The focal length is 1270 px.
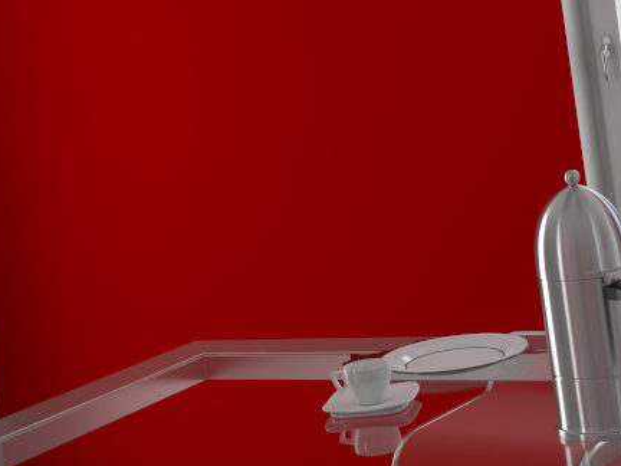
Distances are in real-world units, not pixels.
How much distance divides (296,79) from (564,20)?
895mm

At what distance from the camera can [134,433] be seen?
1.71m

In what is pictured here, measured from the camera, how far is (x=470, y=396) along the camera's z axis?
5.34ft

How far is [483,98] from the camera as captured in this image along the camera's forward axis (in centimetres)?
356

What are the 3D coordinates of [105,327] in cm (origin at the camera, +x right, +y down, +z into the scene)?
(-72, 33, 454)

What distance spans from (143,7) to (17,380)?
5.07 feet

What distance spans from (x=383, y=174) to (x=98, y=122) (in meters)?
1.13

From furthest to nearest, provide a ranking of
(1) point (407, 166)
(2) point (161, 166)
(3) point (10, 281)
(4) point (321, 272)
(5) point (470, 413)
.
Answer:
(3) point (10, 281), (2) point (161, 166), (4) point (321, 272), (1) point (407, 166), (5) point (470, 413)

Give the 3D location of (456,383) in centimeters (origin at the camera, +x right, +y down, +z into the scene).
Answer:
(19, 20, 170)

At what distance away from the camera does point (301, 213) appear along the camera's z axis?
3.99 metres

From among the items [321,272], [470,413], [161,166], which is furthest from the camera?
[161,166]

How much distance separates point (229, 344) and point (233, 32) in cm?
198

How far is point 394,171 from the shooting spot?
377 centimetres

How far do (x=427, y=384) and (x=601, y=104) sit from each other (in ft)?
6.52

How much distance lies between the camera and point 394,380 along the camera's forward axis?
1.77 metres

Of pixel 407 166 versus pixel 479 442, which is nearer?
pixel 479 442

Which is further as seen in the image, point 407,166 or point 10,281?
point 10,281

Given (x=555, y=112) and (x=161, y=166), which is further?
(x=161, y=166)

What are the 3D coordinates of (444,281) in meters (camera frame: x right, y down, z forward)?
(0.39, 0.14, 3.74)

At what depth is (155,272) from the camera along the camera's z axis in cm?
436

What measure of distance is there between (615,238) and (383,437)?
37 centimetres

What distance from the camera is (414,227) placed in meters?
3.77

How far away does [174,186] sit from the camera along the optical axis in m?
4.25
